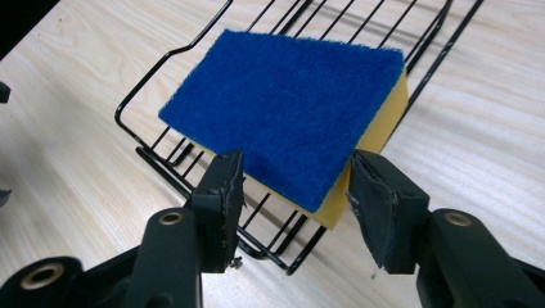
Operator: Pick the nearer of the surface at (276, 267) and the surface at (255, 121).
Robot: the surface at (255, 121)
Operator: ok so the surface at (274, 143) and the surface at (393, 213), which one is further away from the camera in this shot
Robot: the surface at (274, 143)
Operator: Along the viewing direction, how far away is the surface at (513, 123)? No need to be exact.
Robot: ~16 cm
Operator: Which of these is closer to the viewer: the surface at (75, 207) or the surface at (414, 111)?
Robot: the surface at (414, 111)
Operator: Estimate the distance that separates the surface at (274, 143) and the surface at (393, 213). No need to be exact.
Robot: ~7 cm
Operator: Give me the direct distance from the surface at (255, 121) to the surface at (75, 207). No need to be exact.
Robot: ~19 cm
